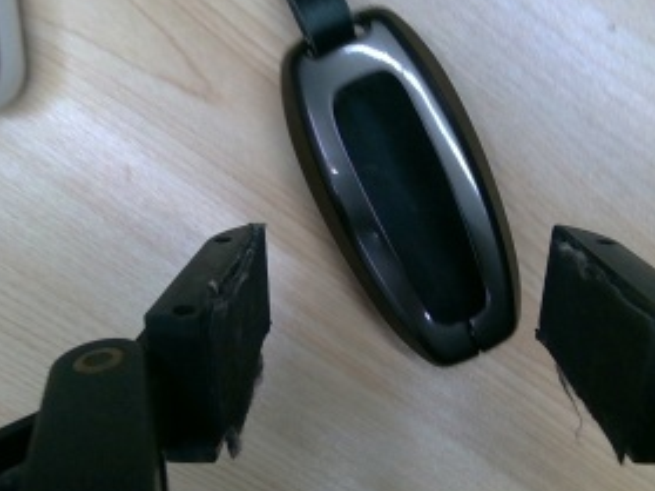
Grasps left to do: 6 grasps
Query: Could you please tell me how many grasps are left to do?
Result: There are 6 grasps left to do.
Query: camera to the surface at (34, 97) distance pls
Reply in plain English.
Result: I'd say 13.2 centimeters.
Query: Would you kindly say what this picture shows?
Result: A dark, glossy, oval key fob lies on a light wood-grain surface between two black gripper jaws.
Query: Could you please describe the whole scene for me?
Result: A close view looks down on a pale wood-grain surface, with a shiny dark key fob on a black strap lying near the middle. Two worn black gripper jaws reach in from the lower left and the right. Part of a pale, rounded object is just visible at the upper left edge.
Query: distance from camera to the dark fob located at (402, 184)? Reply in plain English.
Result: 12.0 centimeters from the camera.
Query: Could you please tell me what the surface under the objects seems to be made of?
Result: Light wood or wood-look laminate
